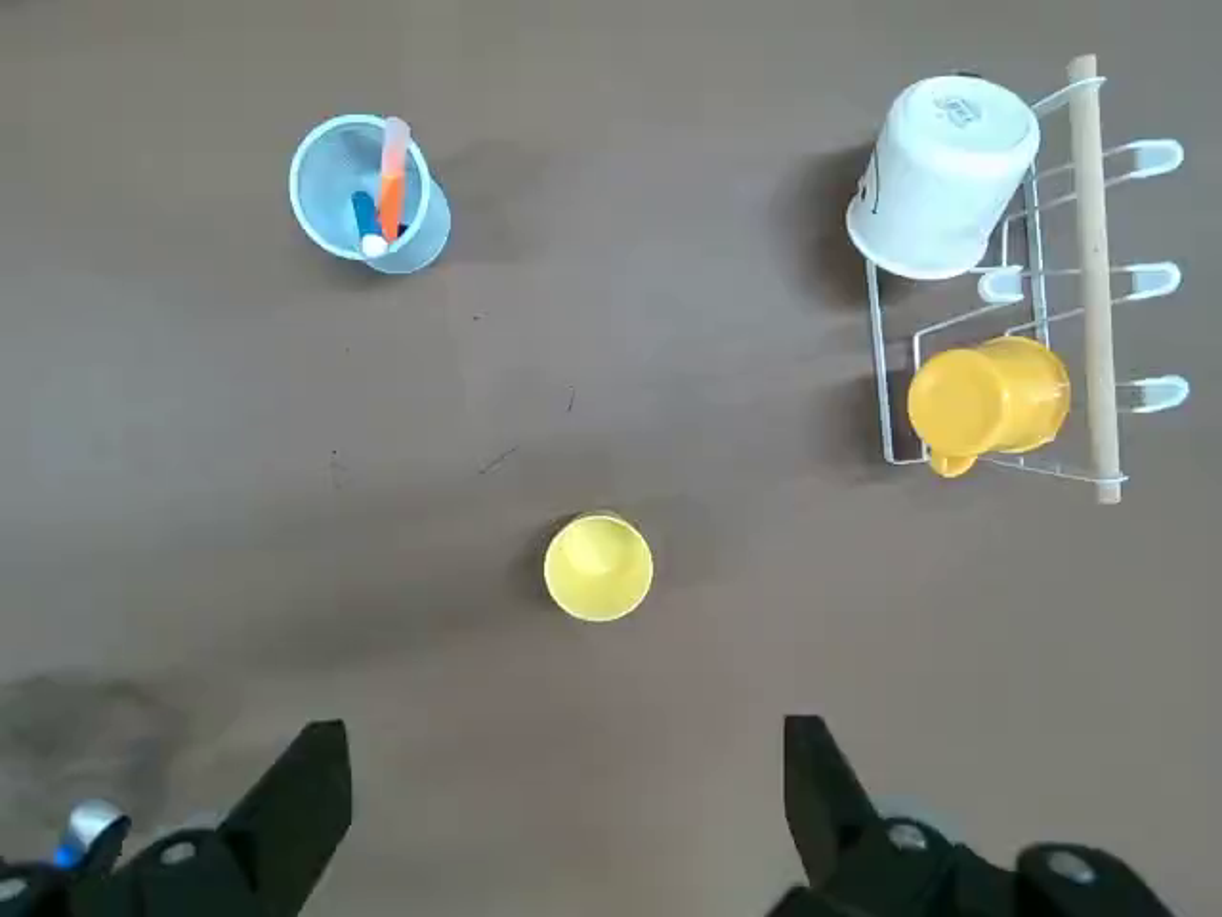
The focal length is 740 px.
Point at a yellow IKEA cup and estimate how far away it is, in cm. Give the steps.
Position in the image: (598, 568)
Edge pixels: (543, 567), (653, 567)
Size in the image = 653 - 543 = 110 px
Real size ≈ 8.0 cm
Distance = focal length · real size / size in the image = 740 · 8.0 / 110 = 53.8 cm
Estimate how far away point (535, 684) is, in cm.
61.1
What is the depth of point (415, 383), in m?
0.579
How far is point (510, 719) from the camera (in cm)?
61.4
